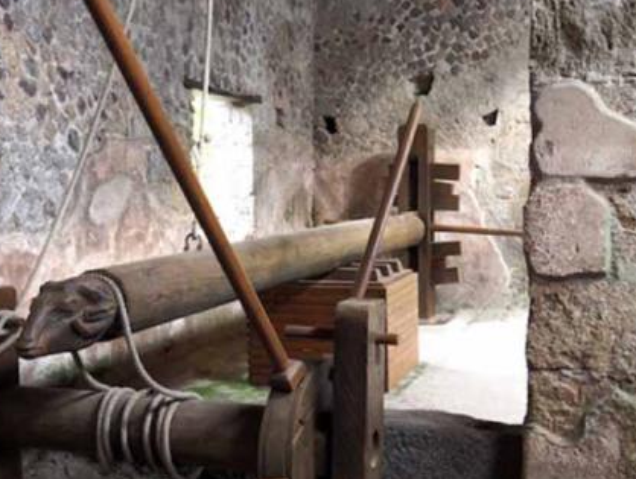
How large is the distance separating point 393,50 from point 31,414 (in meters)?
3.68

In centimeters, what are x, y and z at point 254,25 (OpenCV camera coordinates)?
(-35, -121, 452)

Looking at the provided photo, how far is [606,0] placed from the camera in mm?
1816

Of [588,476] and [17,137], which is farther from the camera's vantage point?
[17,137]

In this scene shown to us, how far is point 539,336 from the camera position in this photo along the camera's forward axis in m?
1.89

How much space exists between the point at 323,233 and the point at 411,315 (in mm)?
539

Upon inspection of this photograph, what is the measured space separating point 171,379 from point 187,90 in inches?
53.9

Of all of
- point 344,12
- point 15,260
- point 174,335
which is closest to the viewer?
point 15,260

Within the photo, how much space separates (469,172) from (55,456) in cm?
315

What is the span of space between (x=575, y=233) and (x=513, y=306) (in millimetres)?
3007

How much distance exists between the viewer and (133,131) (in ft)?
10.7

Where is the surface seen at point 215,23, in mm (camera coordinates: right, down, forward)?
(-518, -1093, 4069)

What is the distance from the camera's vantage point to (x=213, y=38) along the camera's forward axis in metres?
4.04

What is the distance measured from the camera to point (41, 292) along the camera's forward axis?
172 centimetres

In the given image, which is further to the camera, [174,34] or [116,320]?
[174,34]

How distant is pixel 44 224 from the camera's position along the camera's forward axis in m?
2.73

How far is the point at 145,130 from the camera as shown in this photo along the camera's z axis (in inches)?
132

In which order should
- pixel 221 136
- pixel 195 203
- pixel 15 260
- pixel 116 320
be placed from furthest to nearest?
1. pixel 221 136
2. pixel 15 260
3. pixel 116 320
4. pixel 195 203

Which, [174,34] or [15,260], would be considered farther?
[174,34]

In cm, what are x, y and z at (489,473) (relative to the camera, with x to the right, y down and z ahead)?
(45, 62, 208)

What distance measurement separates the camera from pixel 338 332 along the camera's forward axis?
5.91ft

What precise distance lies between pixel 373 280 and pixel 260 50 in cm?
213

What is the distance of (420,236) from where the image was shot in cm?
428
